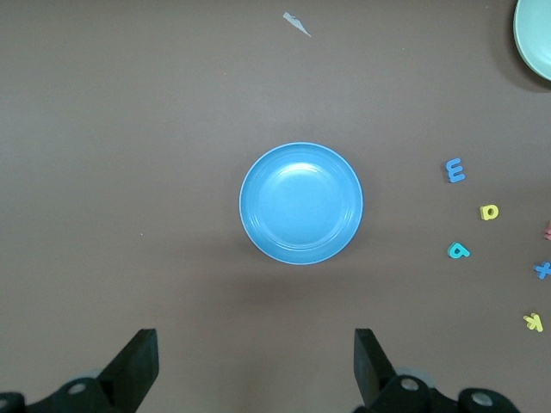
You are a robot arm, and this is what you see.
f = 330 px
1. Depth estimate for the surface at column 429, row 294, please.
approximately 57.6 centimeters
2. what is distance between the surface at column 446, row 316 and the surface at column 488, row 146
approximately 29.6 centimeters
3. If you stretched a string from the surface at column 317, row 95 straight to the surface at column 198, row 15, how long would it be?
approximately 22.6 centimeters
